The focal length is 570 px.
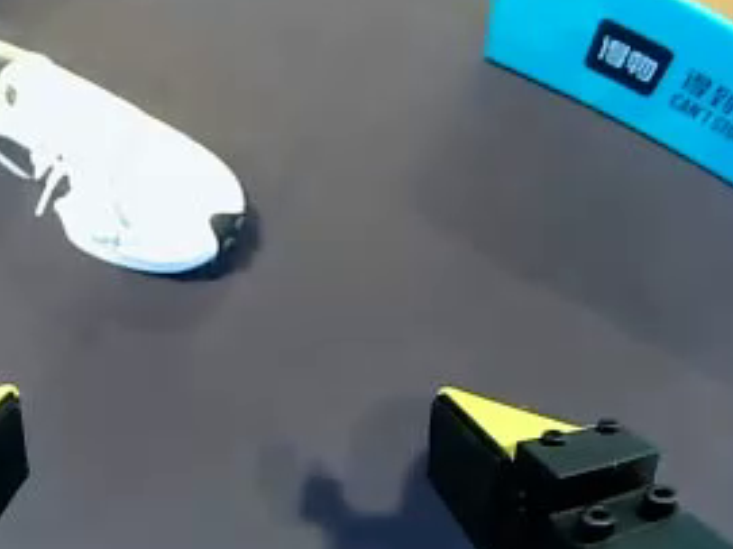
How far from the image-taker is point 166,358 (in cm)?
38.0

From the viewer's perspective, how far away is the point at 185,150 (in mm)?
355

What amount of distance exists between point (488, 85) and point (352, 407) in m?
0.259

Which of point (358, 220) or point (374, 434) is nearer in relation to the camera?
point (374, 434)

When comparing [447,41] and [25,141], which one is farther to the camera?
[447,41]

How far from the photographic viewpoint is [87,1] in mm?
476

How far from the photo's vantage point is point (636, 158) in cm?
40.2

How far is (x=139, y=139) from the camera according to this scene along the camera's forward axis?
0.344 meters

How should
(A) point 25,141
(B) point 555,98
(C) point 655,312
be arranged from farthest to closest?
(B) point 555,98 → (C) point 655,312 → (A) point 25,141

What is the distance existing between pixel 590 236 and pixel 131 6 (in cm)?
45.6

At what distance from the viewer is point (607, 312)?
37.5 centimetres

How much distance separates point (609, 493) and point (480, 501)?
0.091 ft

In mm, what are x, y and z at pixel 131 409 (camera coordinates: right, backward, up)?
(-161, -371, -100)

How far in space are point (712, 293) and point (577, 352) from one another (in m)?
0.122

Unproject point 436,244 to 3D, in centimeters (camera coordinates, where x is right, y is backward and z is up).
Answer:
(4.9, -39.4, 2.0)

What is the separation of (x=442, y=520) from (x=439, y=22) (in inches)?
14.83

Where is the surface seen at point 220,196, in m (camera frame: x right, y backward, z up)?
(-0.093, -0.352, 0.050)

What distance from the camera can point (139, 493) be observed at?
35.5 centimetres

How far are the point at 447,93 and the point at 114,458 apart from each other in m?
0.367

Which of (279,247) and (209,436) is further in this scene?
(279,247)

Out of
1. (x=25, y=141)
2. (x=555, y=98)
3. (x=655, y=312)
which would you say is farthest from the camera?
(x=555, y=98)

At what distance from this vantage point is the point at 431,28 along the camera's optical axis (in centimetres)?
44.1

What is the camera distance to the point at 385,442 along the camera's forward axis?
14.23 inches
